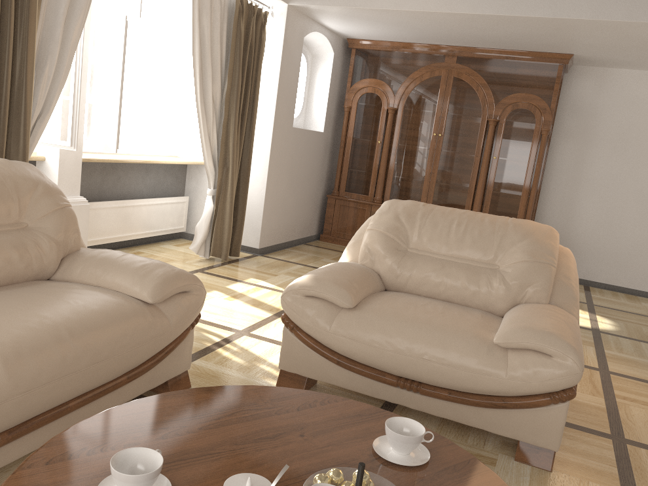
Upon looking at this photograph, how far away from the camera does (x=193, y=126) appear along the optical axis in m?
5.69

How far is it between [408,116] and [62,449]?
5.54 meters

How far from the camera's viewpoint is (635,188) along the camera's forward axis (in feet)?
19.9

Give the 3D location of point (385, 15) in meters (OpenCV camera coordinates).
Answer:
(0.54, -1.99, 5.08)

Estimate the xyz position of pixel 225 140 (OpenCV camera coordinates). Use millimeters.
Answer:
(-826, -862, 4868)

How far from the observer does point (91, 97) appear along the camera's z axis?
4.16 meters

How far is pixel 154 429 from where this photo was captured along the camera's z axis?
4.79ft

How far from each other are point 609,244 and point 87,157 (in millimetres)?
5217

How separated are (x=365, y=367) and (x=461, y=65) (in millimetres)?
4429

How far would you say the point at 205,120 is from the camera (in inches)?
183

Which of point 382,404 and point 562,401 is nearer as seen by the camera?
point 562,401

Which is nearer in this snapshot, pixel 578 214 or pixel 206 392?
pixel 206 392

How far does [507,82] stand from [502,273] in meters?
3.70

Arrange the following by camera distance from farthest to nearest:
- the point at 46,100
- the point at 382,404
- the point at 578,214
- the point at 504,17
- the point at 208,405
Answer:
1. the point at 578,214
2. the point at 504,17
3. the point at 46,100
4. the point at 382,404
5. the point at 208,405

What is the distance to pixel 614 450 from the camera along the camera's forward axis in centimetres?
256

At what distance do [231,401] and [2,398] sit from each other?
2.07 ft

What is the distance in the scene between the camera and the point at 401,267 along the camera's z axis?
2.95 metres

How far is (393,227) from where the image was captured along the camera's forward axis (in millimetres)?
3047

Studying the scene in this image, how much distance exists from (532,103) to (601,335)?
2.55 metres

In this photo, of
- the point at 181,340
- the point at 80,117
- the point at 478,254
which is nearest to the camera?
the point at 181,340

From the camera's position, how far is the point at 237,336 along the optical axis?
3312 mm

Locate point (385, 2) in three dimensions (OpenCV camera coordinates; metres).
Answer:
(0.51, -2.01, 4.85)
